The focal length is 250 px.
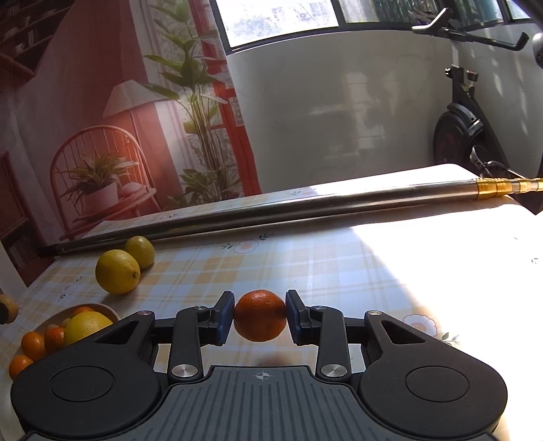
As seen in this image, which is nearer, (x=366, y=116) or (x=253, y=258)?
(x=253, y=258)

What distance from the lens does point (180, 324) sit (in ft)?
0.276

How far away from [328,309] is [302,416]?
62 mm

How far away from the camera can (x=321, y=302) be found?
0.201 m

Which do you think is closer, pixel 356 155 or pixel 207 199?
pixel 207 199

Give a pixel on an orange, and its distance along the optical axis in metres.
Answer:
(260, 315), 0.136 metres

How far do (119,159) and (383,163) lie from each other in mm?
1320

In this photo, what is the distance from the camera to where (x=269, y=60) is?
1.093m

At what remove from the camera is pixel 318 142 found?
1286mm

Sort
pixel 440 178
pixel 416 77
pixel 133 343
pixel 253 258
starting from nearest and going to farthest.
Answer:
pixel 133 343, pixel 253 258, pixel 440 178, pixel 416 77

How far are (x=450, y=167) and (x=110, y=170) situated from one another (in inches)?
42.44

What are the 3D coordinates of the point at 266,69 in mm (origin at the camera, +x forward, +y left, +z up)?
(1120, -34, 884)

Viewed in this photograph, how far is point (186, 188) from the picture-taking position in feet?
3.493

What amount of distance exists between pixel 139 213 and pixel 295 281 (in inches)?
35.94

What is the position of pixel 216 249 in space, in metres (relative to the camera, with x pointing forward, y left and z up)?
(0.326, 0.056, -0.016)

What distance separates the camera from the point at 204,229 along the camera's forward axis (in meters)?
0.362

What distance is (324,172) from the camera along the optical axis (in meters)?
1.364

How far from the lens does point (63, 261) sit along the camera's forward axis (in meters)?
0.446
